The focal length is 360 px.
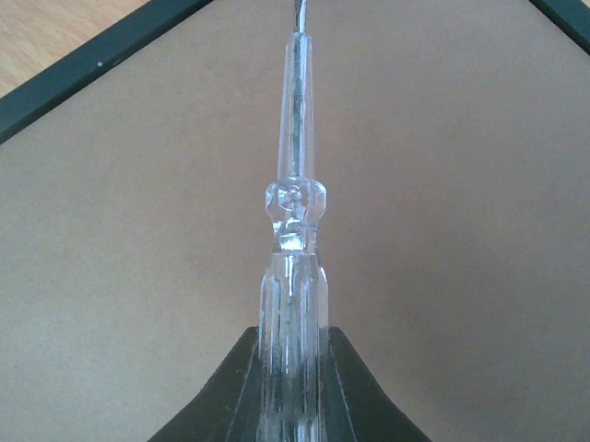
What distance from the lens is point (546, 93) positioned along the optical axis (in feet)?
0.69

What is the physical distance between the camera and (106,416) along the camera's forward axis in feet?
0.56

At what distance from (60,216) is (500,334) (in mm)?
236

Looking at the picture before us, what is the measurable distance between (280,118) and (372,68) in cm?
6.4

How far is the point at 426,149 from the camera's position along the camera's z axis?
0.20 metres

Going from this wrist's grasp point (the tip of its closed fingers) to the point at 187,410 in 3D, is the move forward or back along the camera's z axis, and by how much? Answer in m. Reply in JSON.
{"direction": "back", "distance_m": 0.038}

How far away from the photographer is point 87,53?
0.666ft

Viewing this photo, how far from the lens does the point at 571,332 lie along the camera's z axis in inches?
7.29

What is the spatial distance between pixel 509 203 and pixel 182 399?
198 millimetres

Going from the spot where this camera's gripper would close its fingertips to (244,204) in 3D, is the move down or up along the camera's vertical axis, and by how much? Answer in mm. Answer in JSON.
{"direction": "up", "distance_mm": 41}

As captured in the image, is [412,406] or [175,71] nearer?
[412,406]

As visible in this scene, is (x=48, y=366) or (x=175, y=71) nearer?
(x=48, y=366)

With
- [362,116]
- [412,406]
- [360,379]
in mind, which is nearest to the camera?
[360,379]

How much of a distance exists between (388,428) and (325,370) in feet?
0.06

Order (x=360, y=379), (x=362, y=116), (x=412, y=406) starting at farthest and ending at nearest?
(x=362, y=116)
(x=412, y=406)
(x=360, y=379)

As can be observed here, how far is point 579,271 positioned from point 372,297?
0.372ft

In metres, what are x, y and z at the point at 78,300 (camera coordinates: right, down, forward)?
(-0.108, 0.042, 0.181)

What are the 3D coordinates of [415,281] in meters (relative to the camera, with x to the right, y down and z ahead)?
(0.064, 0.033, 0.187)

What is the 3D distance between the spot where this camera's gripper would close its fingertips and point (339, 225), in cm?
10.5

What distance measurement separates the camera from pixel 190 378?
0.18 meters

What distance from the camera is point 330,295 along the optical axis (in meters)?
0.18

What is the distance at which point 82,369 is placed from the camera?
17.5 centimetres

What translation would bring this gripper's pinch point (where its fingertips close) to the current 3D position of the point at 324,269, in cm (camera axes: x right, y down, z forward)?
(1.6, -0.8, 9.2)

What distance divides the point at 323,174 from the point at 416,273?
2.83 inches

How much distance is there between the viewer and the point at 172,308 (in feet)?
0.60

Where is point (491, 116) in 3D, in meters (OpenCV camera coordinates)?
(0.115, -0.059, 0.207)

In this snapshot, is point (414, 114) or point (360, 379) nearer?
point (360, 379)
